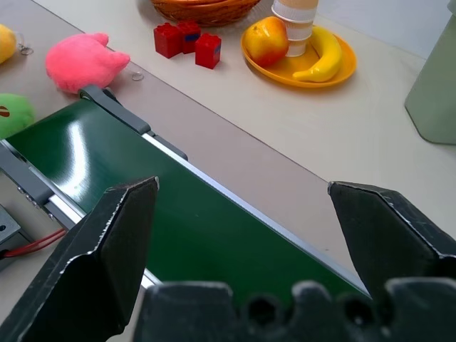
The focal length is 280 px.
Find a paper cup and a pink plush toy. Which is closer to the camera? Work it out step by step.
Paper cup: pixel (304, 13), depth: about 41.5 cm
Pink plush toy: pixel (80, 62), depth: about 34.2 cm
Comparison: 34.2 < 41.5
Closer to the camera: pink plush toy
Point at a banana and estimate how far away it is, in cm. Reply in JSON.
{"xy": [323, 42], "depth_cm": 45.5}
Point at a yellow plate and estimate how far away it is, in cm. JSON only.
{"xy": [281, 71], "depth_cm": 43.7}
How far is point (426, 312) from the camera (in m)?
0.05
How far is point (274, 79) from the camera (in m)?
0.41
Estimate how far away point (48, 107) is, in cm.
34.7
